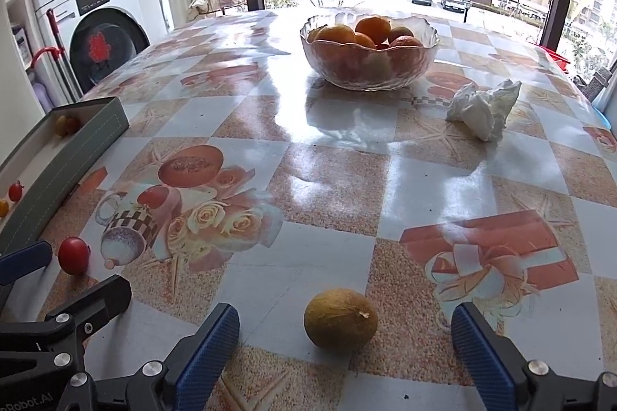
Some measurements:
I'm about to grab the tan oval fruit. How wide is it?
[A] 57 mm
[B] 123 mm
[C] 27 mm
C
Please report the distance between the lens and the crumpled white tissue.
[A] 102 mm
[B] 162 mm
B
How far back from the lens is the tan oval fruit?
[A] 55 mm
[B] 97 mm
[C] 31 mm
[D] 170 mm
B
Compute the norm of the vector from the tan oval fruit seen at (341, 320) to the crumpled white tissue seen at (484, 109).
[A] 157 mm
[B] 93 mm
A
